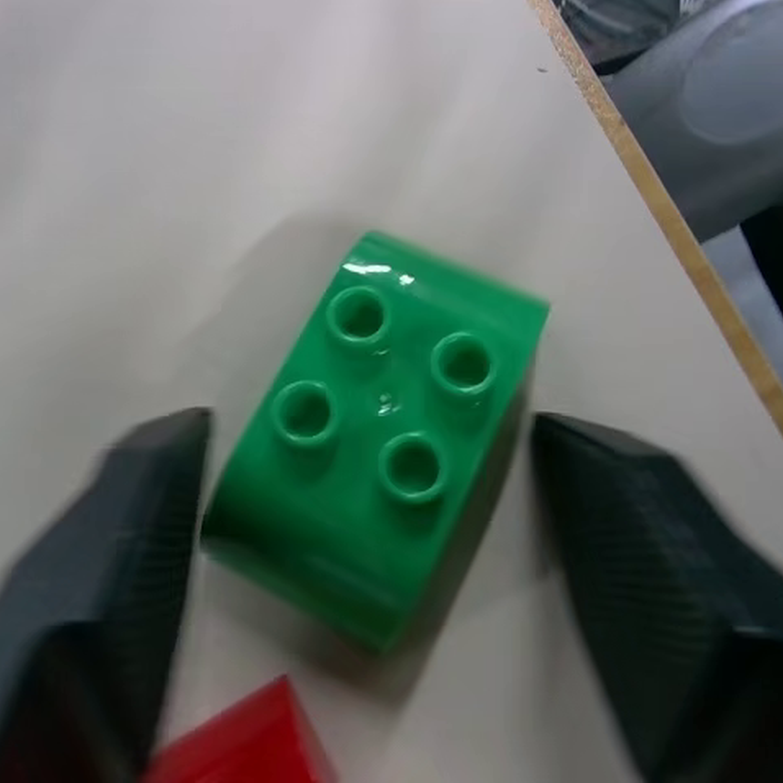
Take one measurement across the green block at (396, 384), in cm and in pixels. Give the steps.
Physical size ≈ 5.4 cm
Edges: (294, 603), (453, 265)
Size in the image = sqrt((453 - 294)^2 + (603 - 265)^2) = 374 px
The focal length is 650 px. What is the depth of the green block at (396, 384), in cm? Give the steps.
Distance from the camera = focal length * physical size / size in the image = 650 * 5.4 / 374 = 9.4 cm
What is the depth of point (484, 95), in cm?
12.2
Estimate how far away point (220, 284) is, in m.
0.117
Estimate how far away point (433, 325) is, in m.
0.090
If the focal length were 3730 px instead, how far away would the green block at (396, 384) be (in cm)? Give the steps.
Distance from the camera = focal length * physical size / size in the image = 3730 * 5.4 / 374 = 53.9 cm
